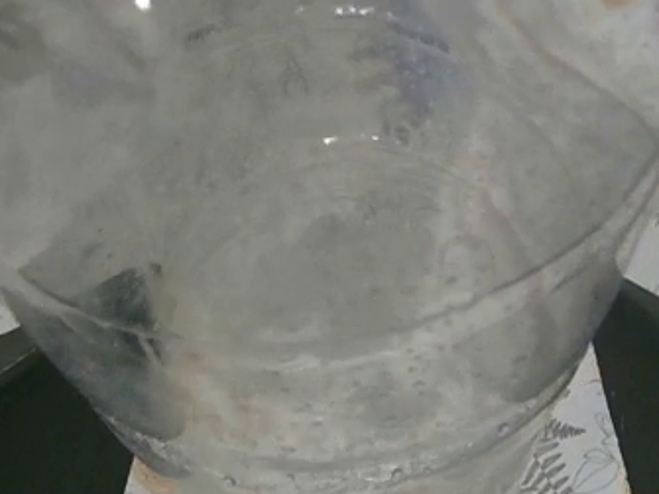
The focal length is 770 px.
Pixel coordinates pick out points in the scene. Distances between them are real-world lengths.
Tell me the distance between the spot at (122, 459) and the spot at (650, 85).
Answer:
Roughly 379 millimeters.
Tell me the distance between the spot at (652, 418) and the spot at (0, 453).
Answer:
Roughly 87 millimeters.
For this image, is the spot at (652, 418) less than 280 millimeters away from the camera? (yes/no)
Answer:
Yes.
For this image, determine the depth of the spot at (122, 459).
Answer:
Roughly 131 millimeters.
